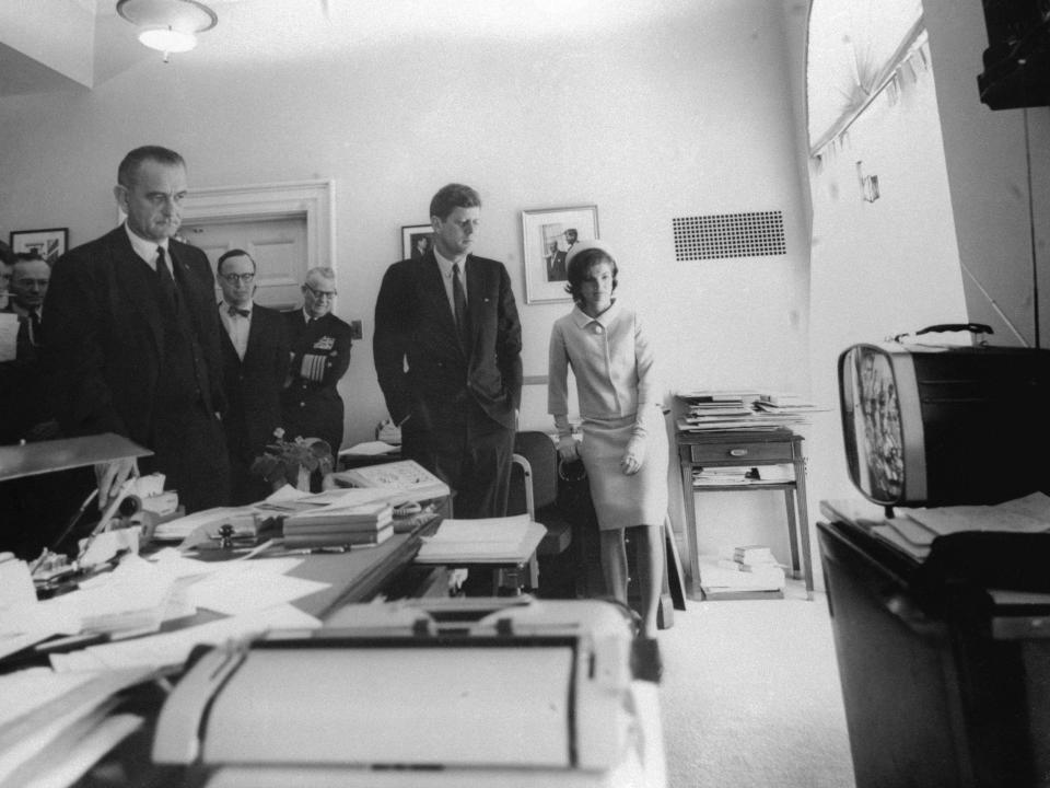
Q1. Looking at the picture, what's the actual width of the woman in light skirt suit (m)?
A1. 0.45m

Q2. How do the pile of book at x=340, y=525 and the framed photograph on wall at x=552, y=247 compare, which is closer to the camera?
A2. the pile of book

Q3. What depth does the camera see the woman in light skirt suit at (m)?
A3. 2.87m

